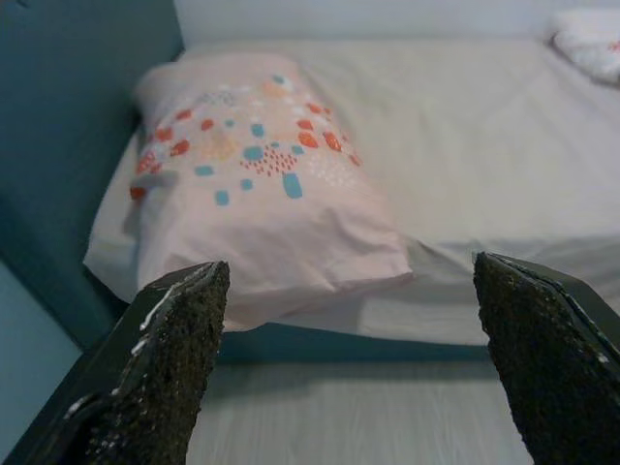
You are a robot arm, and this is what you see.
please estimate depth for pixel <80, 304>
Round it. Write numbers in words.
Sixty-seven centimetres
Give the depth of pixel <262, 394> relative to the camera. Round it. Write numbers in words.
Eighty-four centimetres
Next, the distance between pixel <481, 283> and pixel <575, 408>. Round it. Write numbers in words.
Four centimetres
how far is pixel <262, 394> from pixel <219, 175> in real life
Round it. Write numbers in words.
Fifty-three centimetres
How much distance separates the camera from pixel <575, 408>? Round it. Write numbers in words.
Seven centimetres
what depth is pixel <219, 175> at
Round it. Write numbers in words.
Fifty-one centimetres
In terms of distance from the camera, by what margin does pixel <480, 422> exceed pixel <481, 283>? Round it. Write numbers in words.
Sixty-eight centimetres
